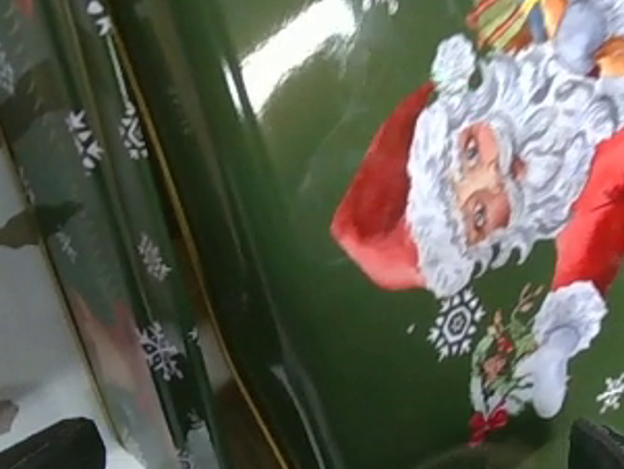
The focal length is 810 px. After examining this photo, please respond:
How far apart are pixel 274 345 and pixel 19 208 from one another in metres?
0.07

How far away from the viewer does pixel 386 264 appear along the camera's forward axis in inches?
4.42

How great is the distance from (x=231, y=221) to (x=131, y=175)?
14mm

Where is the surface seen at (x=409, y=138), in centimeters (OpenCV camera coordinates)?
(1.3, -1.3, 10.9)

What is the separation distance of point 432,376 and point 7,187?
0.276 ft

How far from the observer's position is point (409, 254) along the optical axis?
0.11 meters

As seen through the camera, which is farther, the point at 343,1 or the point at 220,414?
the point at 220,414

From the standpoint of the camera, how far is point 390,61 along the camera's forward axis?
0.10 meters

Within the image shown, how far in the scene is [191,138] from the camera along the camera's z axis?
0.10m

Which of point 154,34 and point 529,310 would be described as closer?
point 154,34

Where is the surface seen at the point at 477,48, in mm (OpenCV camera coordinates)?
(23, -25, 111)

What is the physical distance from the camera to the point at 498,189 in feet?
0.39

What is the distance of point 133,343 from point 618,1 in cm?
9.1

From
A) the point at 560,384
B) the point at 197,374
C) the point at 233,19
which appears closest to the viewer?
the point at 233,19

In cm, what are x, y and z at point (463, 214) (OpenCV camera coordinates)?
(2.2, -0.3, 11.8)

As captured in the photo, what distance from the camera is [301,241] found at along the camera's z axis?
104 millimetres

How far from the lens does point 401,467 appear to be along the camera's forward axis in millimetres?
124

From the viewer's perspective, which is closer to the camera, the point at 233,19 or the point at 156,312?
the point at 233,19

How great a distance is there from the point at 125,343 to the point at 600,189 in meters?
0.08

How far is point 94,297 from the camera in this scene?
140 mm

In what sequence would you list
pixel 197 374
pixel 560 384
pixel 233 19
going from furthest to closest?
pixel 560 384 → pixel 197 374 → pixel 233 19

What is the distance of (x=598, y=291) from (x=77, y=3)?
0.316 feet

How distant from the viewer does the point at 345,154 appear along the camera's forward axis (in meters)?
0.10
